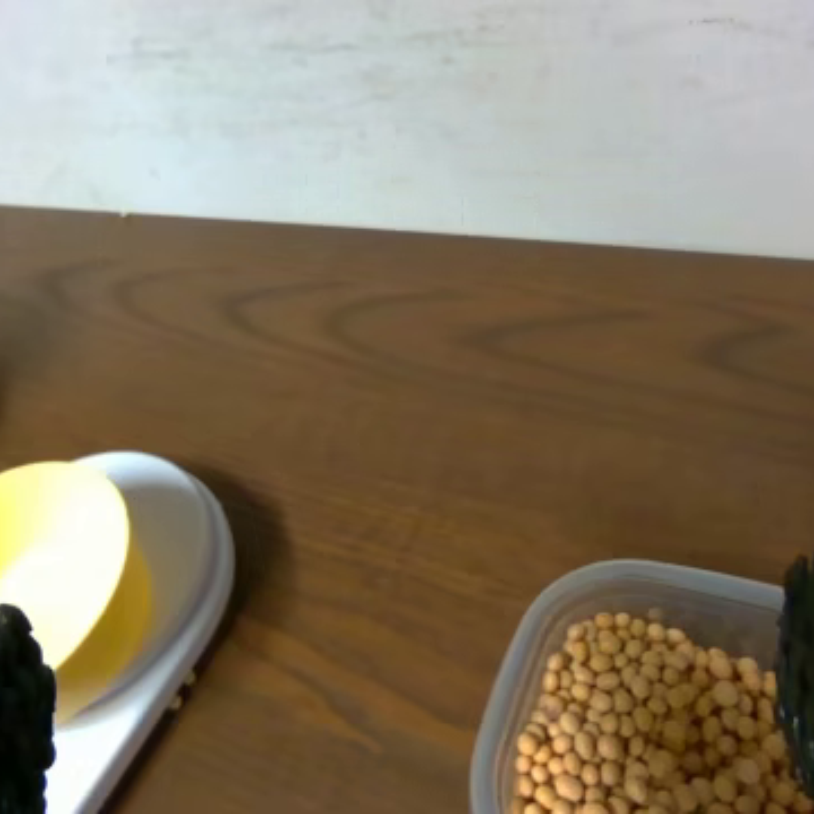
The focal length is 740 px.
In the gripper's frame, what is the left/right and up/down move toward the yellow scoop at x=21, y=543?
173 millimeters to the left, then 130 millimeters down.
